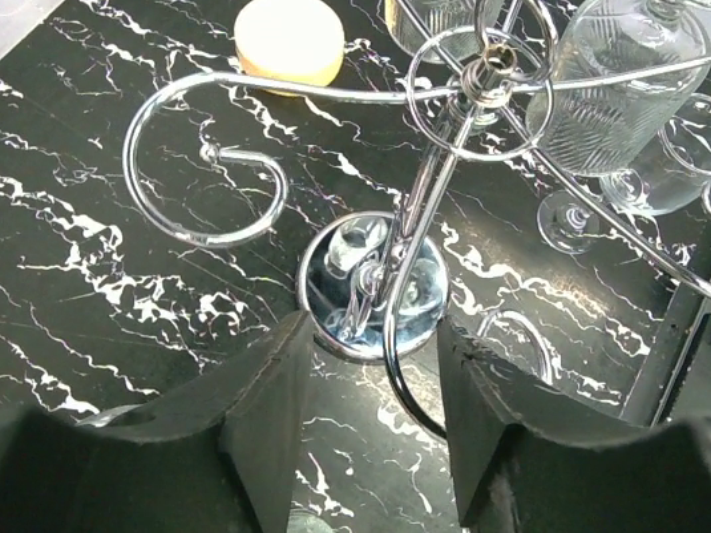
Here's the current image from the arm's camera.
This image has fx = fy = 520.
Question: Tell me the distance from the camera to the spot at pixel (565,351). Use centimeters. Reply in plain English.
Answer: In camera coordinates, the spot at pixel (565,351) has a depth of 50.1 cm.

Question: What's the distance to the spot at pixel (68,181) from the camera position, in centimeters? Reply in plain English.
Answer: Measured from the camera, the spot at pixel (68,181) is 50.0 cm away.

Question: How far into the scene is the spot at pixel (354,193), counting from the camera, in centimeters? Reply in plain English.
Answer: In this image, the depth of the spot at pixel (354,193) is roughly 52.2 cm.

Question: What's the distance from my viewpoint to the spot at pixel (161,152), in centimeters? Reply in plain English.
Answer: The spot at pixel (161,152) is at a depth of 51.5 cm.

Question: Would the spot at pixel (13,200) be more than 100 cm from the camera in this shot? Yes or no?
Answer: No.

